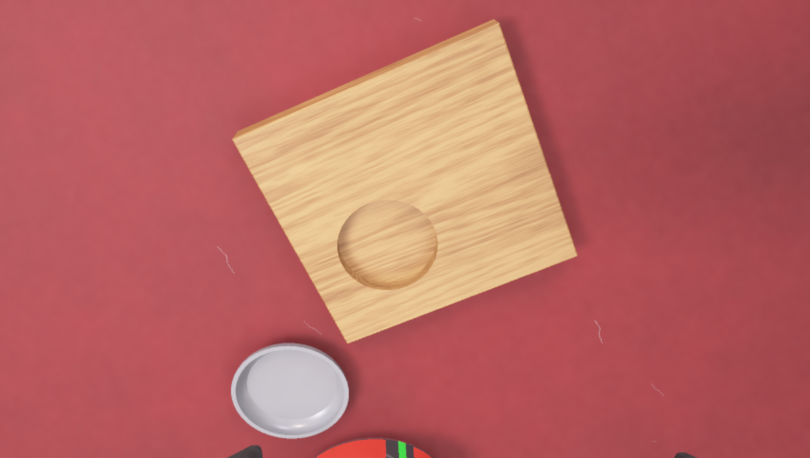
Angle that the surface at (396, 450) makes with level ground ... 90°
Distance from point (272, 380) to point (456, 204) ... 13 cm
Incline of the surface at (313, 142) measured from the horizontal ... 0°
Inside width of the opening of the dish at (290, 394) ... 5 cm
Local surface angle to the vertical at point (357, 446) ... 0°
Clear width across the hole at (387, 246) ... 4 cm
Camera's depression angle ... 65°
